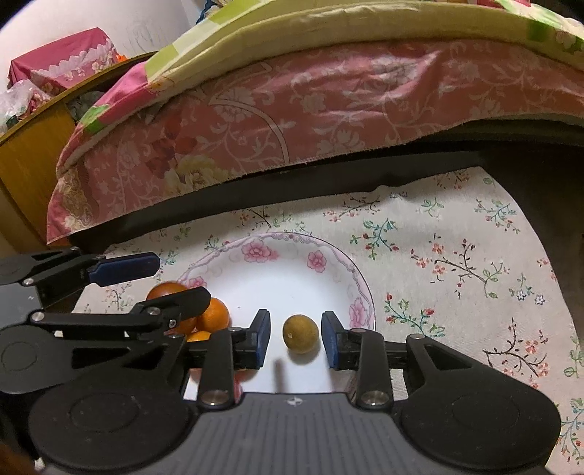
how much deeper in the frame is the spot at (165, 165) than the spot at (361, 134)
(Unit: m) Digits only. 0.058
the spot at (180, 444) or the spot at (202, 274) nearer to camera spot at (180, 444)
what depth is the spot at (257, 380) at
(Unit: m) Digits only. 0.179
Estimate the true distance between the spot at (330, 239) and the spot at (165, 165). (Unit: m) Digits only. 0.214
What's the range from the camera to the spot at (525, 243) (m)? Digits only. 0.175
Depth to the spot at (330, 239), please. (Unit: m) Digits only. 0.247
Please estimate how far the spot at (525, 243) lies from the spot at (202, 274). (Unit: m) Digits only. 0.297
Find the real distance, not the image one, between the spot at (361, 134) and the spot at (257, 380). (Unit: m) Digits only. 0.227
